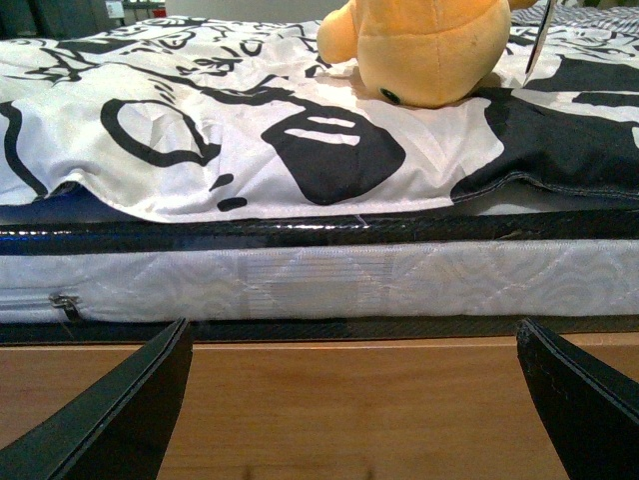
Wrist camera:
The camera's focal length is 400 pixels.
Operator: How far away from the viewer does the surface at (274,316) sit?
Robot: around 26.2 cm
Operator: Of the two, the surface at (583,186) and the surface at (122,422), which is closest to the camera?
Robot: the surface at (122,422)
Operator: Could you work out the distance between the surface at (274,316) and the surface at (583,186)?
Robot: around 20.5 cm
Operator: Depth to the surface at (72,134), please.
Robot: around 22.0 cm
Operator: the surface at (614,304) further than 50 cm from cam
True or false?
Robot: false
Operator: Estimate, in the real 3D scene, the distance from the surface at (492,180) to the surface at (122,422).
Robot: around 22.1 cm
Operator: Report the point-to-point distance between the surface at (306,407) and the surface at (614,304).
Robot: around 21.6 cm
Operator: Is it the surface at (306,407) or the surface at (492,180) that's farther from the camera?
Robot: the surface at (306,407)
